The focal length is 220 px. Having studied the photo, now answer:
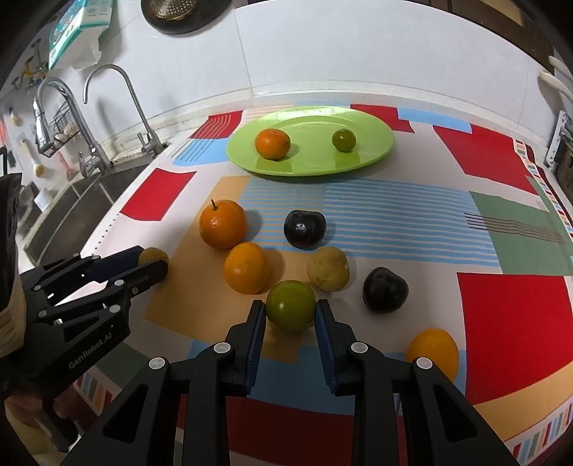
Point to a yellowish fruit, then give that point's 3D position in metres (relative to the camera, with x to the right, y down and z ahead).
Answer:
(328, 268), at (0.023, 0.013, 0.128)

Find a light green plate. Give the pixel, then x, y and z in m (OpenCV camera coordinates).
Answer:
(372, 151), at (0.093, -0.107, 0.218)

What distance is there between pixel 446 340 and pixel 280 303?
3.61 inches

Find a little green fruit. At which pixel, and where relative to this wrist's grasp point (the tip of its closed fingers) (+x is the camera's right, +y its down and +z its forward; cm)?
[343,140], offset (6.0, -15.7, 9.6)

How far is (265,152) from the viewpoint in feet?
0.75

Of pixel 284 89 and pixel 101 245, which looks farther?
pixel 284 89

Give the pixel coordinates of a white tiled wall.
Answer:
[322,53]

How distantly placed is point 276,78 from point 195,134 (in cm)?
18.7

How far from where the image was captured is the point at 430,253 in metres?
0.15

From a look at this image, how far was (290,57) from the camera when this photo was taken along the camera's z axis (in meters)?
0.29

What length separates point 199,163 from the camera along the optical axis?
0.29 m

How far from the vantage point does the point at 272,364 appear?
11.7 centimetres

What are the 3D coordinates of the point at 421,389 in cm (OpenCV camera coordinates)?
(4.2, 4.5, 5.0)

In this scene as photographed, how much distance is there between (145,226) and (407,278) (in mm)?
265

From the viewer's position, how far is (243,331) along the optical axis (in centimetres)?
8.7

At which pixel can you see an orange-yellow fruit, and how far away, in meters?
(432, 352), 0.084 meters

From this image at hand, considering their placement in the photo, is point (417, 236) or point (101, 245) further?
point (101, 245)

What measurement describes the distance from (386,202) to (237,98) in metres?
0.37

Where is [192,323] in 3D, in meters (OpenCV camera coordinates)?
(-0.070, 0.055, 0.140)

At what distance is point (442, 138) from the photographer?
25.8 centimetres

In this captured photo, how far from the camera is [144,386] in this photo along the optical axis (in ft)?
0.16

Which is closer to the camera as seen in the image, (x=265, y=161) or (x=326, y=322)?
(x=326, y=322)
